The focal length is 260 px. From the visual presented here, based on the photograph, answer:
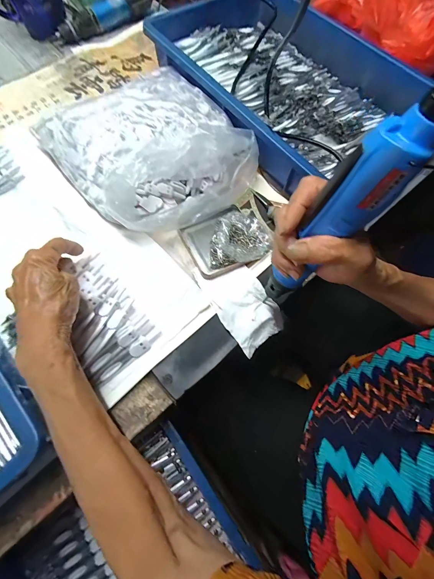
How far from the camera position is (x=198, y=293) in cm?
33.1

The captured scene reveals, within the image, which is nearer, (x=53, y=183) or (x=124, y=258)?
(x=124, y=258)

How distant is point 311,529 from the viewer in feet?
0.694

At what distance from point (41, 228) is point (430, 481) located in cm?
48.3

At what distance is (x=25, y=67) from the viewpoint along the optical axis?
52.1 cm

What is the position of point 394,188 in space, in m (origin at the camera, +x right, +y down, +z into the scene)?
(0.101, -0.057, 0.150)

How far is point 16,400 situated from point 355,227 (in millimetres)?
303

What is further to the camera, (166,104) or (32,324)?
(166,104)

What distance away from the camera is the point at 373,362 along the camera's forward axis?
31.3cm

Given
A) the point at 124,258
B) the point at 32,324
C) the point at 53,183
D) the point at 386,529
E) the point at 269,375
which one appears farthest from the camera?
the point at 269,375

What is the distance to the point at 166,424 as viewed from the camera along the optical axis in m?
0.382

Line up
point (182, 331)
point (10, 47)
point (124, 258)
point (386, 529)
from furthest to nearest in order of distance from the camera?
point (10, 47), point (124, 258), point (182, 331), point (386, 529)

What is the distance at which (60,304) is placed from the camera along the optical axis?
232mm

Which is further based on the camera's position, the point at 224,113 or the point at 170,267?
the point at 224,113

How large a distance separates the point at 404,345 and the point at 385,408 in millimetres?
79

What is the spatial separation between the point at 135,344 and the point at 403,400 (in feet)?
0.922

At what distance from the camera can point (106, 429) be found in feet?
0.683

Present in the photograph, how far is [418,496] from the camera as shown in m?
0.181

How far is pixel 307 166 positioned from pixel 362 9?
34.5 cm

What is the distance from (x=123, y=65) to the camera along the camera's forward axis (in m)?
0.523

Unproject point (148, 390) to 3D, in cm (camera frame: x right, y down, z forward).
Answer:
(-7.9, 11.6, 30.3)

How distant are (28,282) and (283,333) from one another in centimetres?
45.7

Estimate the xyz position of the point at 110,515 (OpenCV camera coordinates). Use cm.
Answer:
(-7.6, 16.1, 18.8)
